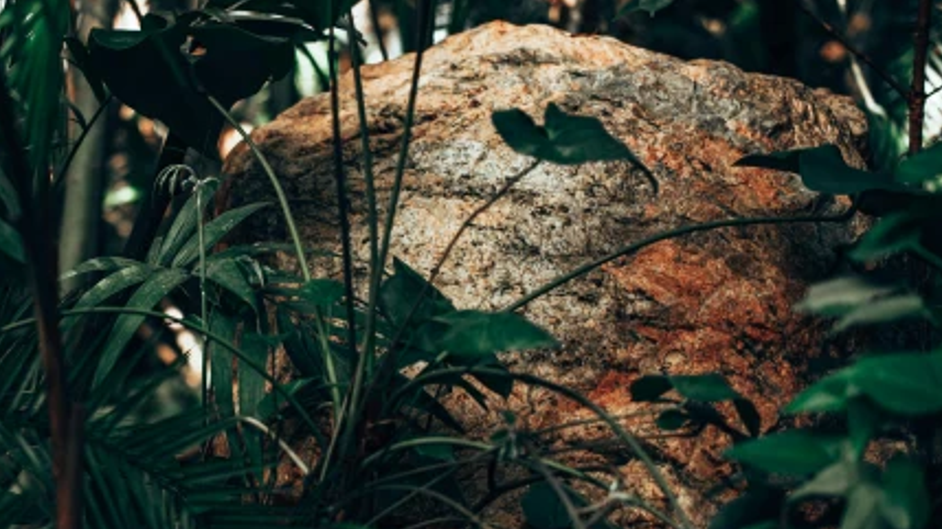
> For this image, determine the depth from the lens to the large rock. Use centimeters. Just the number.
351
